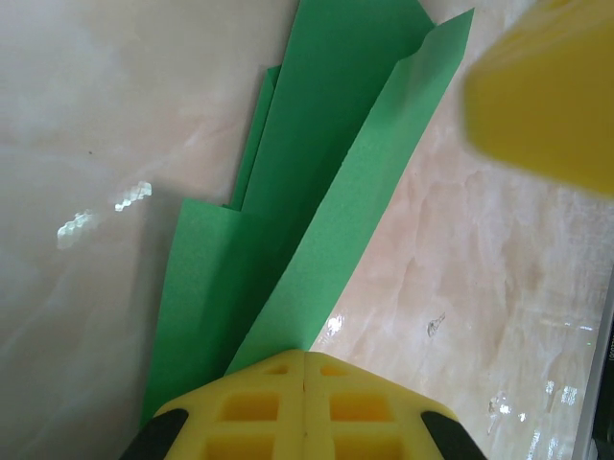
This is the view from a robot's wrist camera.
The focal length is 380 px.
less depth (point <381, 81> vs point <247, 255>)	point <247, 255>
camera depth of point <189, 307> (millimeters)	77
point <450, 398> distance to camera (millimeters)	155
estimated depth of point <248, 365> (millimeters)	84
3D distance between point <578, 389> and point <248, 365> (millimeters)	319
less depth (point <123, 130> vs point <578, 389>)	point <123, 130>
